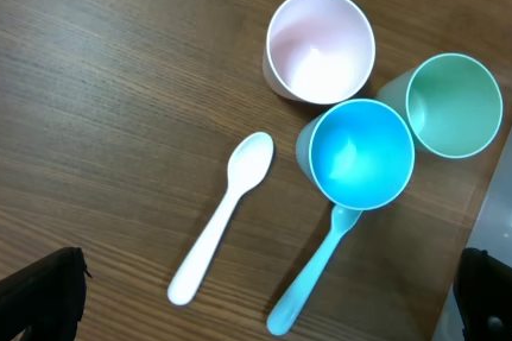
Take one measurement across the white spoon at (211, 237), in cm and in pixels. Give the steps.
Real span ≈ 15.9 cm
Opposite edges: (178, 304), (264, 133)
Apparent span = √((264 - 178)² + (304 - 133)²) = 191 px
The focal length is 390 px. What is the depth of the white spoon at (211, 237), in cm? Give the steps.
Depth = focal length · real span / apparent span = 390 · 15.9 / 191 = 32.5 cm
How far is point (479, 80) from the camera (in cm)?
29.1
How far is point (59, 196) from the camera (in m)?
0.309
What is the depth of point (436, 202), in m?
0.363
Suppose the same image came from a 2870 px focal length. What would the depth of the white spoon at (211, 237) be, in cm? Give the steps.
Depth = focal length · real span / apparent span = 2870 · 15.9 / 191 = 238.9 cm
